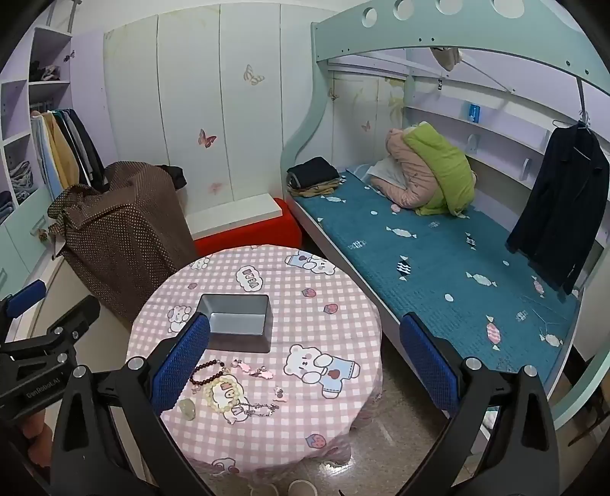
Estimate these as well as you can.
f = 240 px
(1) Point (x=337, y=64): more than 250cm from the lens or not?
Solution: no
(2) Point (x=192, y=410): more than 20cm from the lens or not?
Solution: yes
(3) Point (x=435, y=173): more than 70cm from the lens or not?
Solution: yes
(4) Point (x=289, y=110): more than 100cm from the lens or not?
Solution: yes
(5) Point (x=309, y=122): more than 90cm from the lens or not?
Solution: yes
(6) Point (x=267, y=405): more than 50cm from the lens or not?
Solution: no
